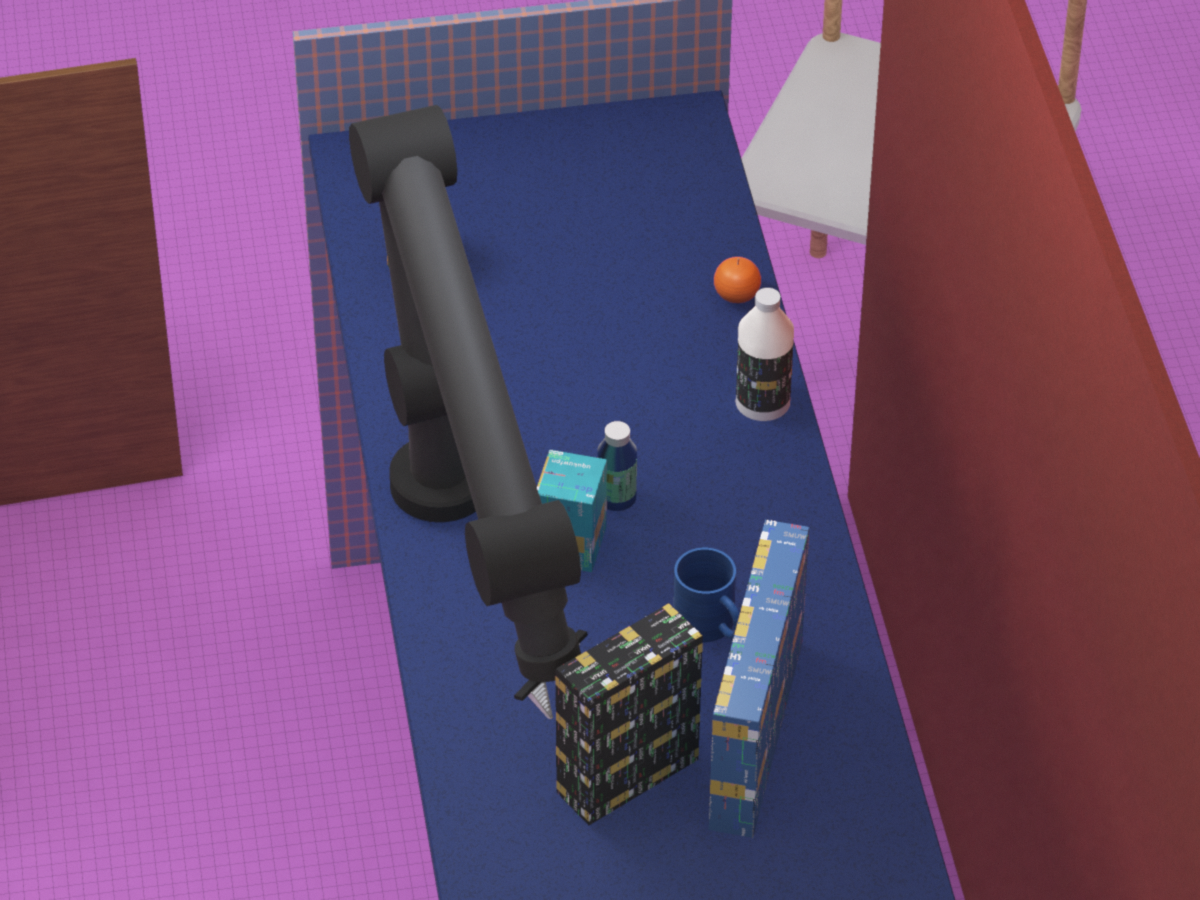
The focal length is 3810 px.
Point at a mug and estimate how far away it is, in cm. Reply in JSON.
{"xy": [707, 592], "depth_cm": 444.2}
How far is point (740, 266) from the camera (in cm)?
486.9
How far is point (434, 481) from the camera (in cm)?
461.6
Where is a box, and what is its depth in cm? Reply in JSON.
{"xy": [578, 498], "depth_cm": 449.8}
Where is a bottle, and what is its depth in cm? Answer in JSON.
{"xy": [764, 359], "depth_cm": 467.8}
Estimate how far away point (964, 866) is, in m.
5.301
